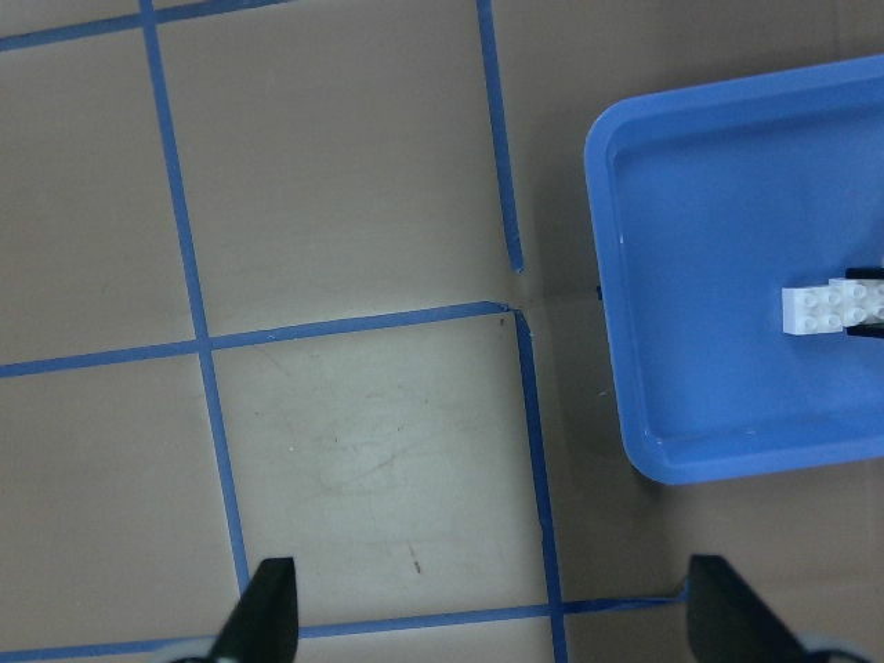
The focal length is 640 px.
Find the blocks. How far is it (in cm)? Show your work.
Position in the image: (832, 307)
Edges: (831, 280), (835, 332)
Apparent size = sqrt((835 - 831)**2 + (332 - 280)**2) = 52 px
Physical size ~ 3.6 cm
Depth = focal length * physical size / apparent size = 640 * 3.6 / 52 = 44.3 cm
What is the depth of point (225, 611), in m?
0.509
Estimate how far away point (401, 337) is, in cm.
47.6
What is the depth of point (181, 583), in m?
0.508
